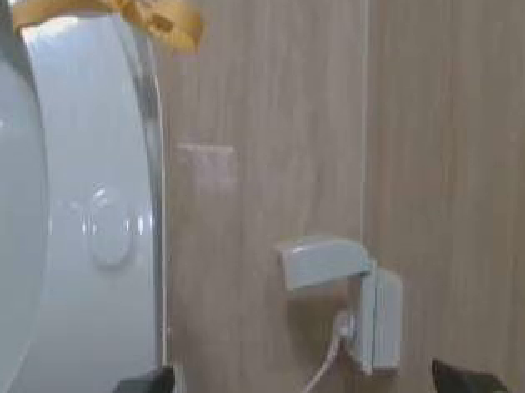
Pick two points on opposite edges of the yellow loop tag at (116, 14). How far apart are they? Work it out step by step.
True span ~ 15.0 cm
Edge pixels: (16, 2), (201, 25)
Span in pixels = sqrt((201 - 16)**2 + (25 - 2)**2) = 186 px
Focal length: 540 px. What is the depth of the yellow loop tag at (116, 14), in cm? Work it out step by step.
Depth = focal length * true span / span in pixels = 540 * 15.0 / 186 = 43.5 cm
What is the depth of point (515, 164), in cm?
48.6
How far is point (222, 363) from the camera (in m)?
0.728
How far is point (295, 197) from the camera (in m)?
0.738
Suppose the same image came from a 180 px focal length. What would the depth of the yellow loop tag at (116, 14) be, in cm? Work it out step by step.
Depth = focal length * true span / span in pixels = 180 * 15.0 / 186 = 14.5 cm
